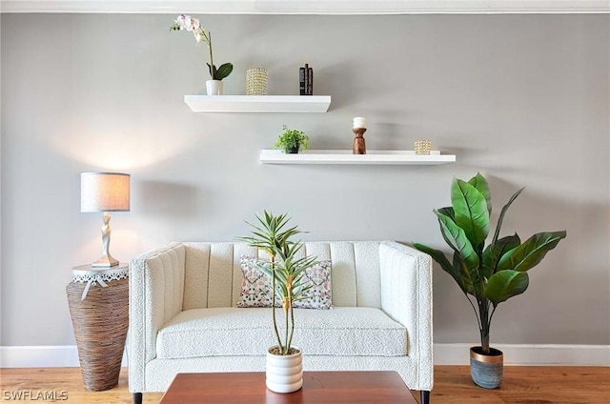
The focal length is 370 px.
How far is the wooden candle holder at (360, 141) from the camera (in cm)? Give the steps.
Endpoints: (359, 127), (359, 154)
Physical size ≈ 17.8 cm
Size in the image = 154 − 127 = 27 px
Depth = focal length × physical size / size in the image = 370 × 17.8 / 27 = 243.9 cm
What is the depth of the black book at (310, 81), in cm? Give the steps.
Endpoints: (310, 67), (310, 95)
Physical size ≈ 19.2 cm
Size in the image = 95 − 67 = 28 px
Depth = focal length × physical size / size in the image = 370 × 19.2 / 28 = 253.7 cm
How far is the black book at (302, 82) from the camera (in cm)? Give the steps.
Endpoints: (302, 67), (302, 95)
Physical size ≈ 19.2 cm
Size in the image = 95 − 67 = 28 px
Depth = focal length × physical size / size in the image = 370 × 19.2 / 28 = 253.7 cm
